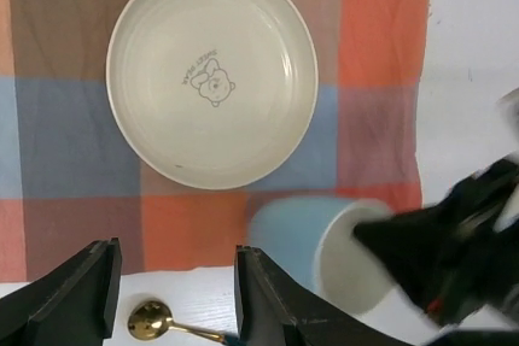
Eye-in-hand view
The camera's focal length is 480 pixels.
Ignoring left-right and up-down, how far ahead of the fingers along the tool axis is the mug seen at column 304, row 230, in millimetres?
132 mm
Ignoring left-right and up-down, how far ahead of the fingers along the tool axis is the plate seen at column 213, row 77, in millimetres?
284 mm
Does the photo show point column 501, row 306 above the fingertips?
no
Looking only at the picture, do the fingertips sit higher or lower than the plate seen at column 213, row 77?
lower
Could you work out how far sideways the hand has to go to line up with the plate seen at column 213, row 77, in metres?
right by 0.022 m
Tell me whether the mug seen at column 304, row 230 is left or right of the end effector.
right
